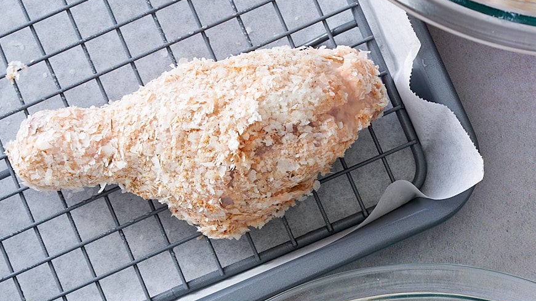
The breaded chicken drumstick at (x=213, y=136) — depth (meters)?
0.530
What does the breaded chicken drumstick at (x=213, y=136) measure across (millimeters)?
67
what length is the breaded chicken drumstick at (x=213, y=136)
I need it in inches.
5.6
